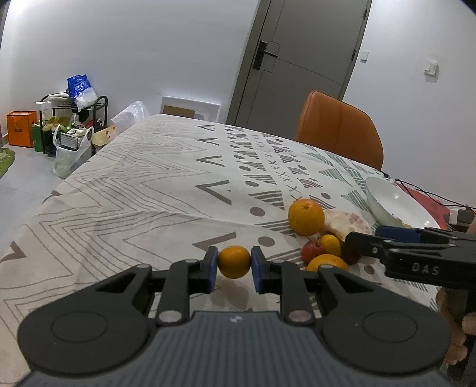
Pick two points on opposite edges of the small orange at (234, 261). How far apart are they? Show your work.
Physical size ≈ 2.2 cm
Edges: (234, 245), (234, 279)
Size in pixels = 279 - 245 = 34 px
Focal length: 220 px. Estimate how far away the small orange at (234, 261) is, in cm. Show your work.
Depth = focal length · physical size / size in pixels = 220 · 2.2 / 34 = 14.2 cm
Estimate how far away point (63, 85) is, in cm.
127.2
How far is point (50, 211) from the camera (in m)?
0.162
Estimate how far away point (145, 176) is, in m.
0.251
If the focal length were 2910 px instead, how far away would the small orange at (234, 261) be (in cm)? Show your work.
Depth = focal length · physical size / size in pixels = 2910 · 2.2 / 34 = 188.3 cm
